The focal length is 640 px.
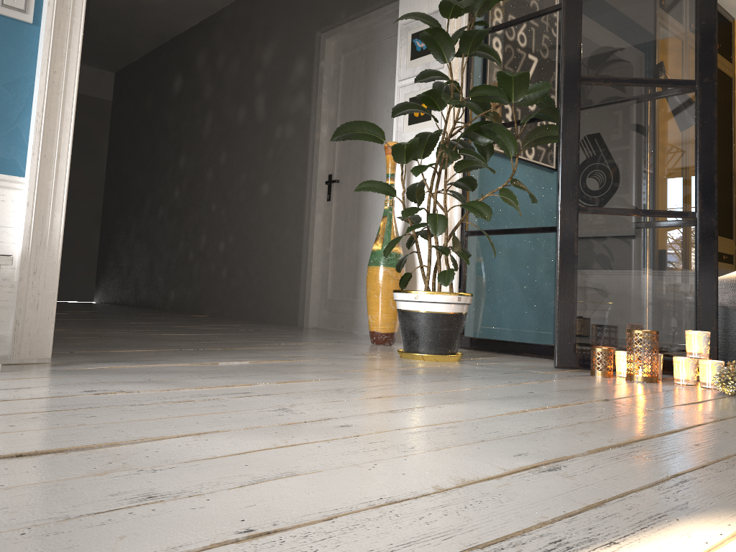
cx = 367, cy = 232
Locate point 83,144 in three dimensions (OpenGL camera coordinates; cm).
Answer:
(-361, 111, -806)

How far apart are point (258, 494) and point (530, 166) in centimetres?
275

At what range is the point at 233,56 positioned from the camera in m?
5.99

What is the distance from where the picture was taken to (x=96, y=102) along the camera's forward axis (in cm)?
820

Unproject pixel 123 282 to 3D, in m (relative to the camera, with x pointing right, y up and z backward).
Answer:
(-2.83, -0.58, -7.38)

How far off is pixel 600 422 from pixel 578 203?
1.34 metres

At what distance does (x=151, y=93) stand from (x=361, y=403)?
21.8ft

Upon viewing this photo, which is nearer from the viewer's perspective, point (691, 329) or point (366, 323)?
point (691, 329)

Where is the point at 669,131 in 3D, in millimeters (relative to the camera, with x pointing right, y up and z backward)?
(1253, 418, -2643)

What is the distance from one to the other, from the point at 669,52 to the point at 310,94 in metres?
2.90

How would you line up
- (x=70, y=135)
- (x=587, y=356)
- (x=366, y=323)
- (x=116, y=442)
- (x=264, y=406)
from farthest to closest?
1. (x=366, y=323)
2. (x=587, y=356)
3. (x=70, y=135)
4. (x=264, y=406)
5. (x=116, y=442)

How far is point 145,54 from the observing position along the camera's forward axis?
25.0 ft

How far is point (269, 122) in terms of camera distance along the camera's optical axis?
5399mm

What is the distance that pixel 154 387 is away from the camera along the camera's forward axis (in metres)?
1.63

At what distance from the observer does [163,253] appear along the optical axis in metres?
6.68

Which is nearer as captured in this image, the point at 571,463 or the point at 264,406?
the point at 571,463

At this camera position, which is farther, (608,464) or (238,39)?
(238,39)

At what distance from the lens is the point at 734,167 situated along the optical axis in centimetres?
497

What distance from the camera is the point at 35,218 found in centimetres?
212

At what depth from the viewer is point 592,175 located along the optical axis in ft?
8.65

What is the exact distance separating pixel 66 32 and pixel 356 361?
161 cm

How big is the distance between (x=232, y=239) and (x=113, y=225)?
289 cm

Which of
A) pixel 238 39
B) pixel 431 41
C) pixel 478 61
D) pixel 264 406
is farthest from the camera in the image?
pixel 238 39
